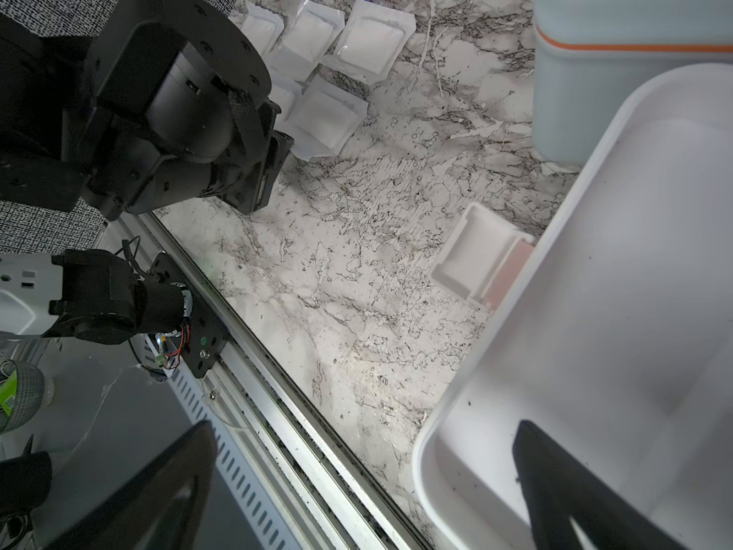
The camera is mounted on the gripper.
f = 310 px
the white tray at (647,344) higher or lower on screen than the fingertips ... higher
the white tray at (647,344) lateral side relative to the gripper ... right
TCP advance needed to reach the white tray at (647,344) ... 4.7 centimeters
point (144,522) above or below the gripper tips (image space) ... below
